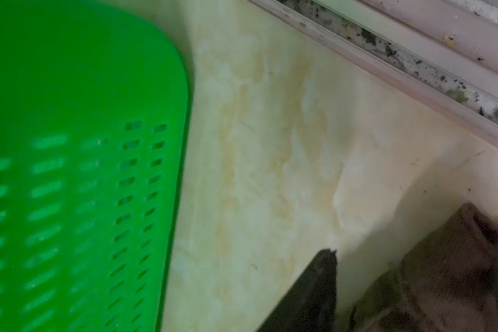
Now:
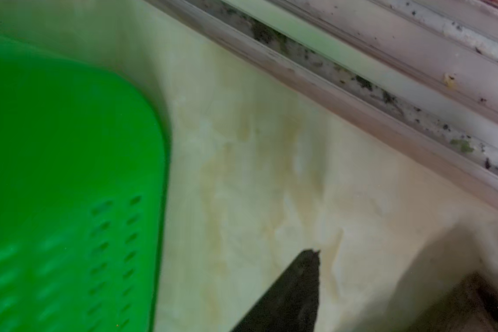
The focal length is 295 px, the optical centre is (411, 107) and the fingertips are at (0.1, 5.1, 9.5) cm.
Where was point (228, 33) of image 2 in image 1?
out of view
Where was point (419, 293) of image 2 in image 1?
[413, 222]
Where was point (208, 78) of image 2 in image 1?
[229, 26]
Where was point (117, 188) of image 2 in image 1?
[145, 113]
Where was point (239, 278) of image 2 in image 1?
[249, 211]
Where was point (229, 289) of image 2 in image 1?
[240, 222]
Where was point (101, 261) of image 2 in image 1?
[130, 175]
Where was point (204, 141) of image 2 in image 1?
[223, 84]
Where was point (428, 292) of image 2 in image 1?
[422, 222]
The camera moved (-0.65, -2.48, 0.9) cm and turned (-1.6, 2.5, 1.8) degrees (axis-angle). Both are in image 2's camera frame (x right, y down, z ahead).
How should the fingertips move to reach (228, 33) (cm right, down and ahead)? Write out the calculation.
In image 1: out of view, so can't triangulate
Depth by eye ~ 12.5 cm
Right of the camera ~ -7.8 cm
Down from the camera ~ -2.9 cm
From the fingertips = (right, down, depth) - fingertips = (-7.8, -2.9, 12.5) - (0.1, 5.1, 9.5) = (-7.9, -8.0, 3.0) cm
Would closing now pinch that exact spot? no
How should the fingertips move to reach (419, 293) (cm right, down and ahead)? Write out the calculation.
In image 1: (413, 222)
Lens distortion: small
Without the rotation = (413, 222) rotated by (1.6, -2.5, -1.8) degrees = (404, 213)
Parallax in y = 213 - 293 = -80 px
Pixels from centre = 213 - 107 = 106 px
Depth = (focal length * move down - pixels from centre * move ahead) / parallax = (295 * (-2.48) - 106 * 0.9) / (-80) = (-731.6 - 95.4) / (-80) = -827 / (-80) = 10.3 cm
Right of the camera ~ 0.3 cm
Down from the camera ~ 6.1 cm
From the fingertips = (right, down, depth) - fingertips = (0.3, 6.1, 10.3) - (0.1, 5.1, 9.5) = (0.2, 1.0, 0.8) cm
Would closing now pinch that exact spot? maybe
